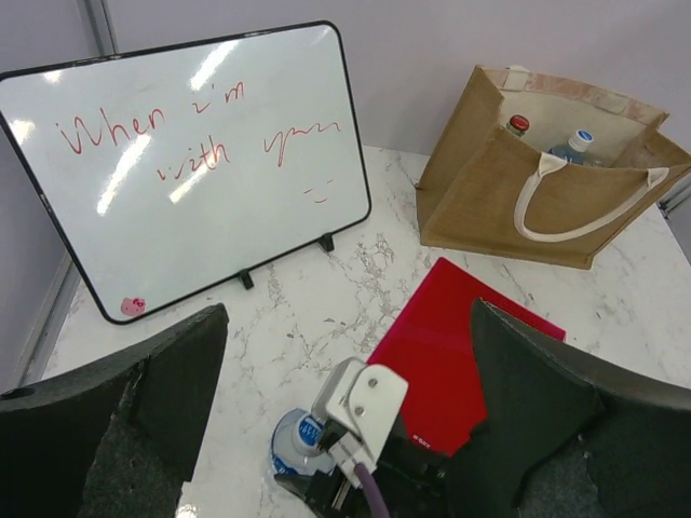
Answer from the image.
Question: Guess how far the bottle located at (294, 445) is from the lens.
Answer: Roughly 0.329 m.

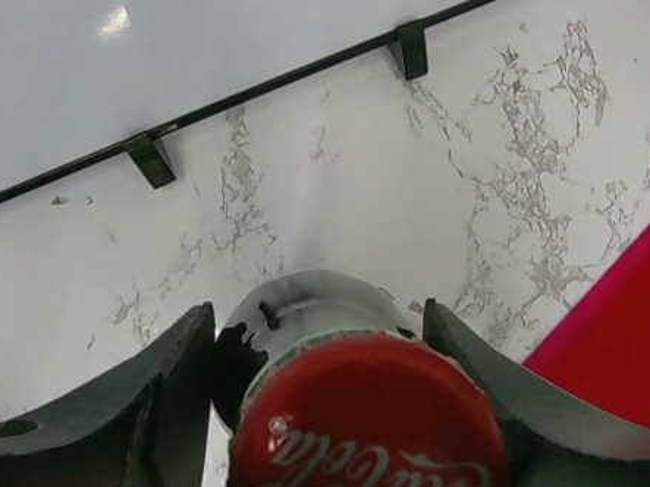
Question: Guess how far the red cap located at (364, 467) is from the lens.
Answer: Roughly 0.074 m.

